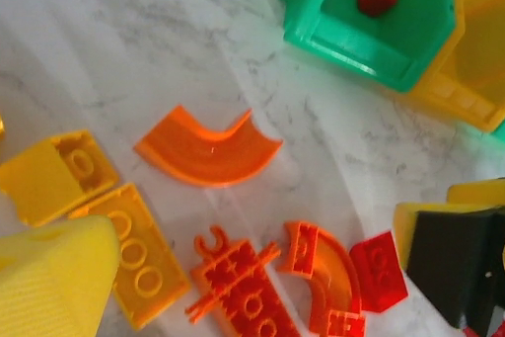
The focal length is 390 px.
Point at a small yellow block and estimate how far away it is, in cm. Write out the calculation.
Position in the image: (152, 282)
Opposite edges: (100, 197), (163, 309)
Span in the image = √((163 − 100)² + (309 − 197)²) = 129 px
True span ≈ 6.4 cm
Depth = focal length × true span / span in the image = 390 × 6.4 / 129 = 19.3 cm
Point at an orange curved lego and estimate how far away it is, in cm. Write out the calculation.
Position in the image: (200, 156)
Opposite edges: (138, 142), (277, 150)
Span in the image = √((277 − 138)² + (150 − 142)²) = 139 px
True span ≈ 8.3 cm
Depth = focal length × true span / span in the image = 390 × 8.3 / 139 = 23.3 cm
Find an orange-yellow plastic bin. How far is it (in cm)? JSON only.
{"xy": [478, 77], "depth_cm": 40.4}
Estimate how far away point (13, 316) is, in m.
0.06
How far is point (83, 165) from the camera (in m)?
0.19
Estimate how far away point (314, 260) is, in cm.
24.1
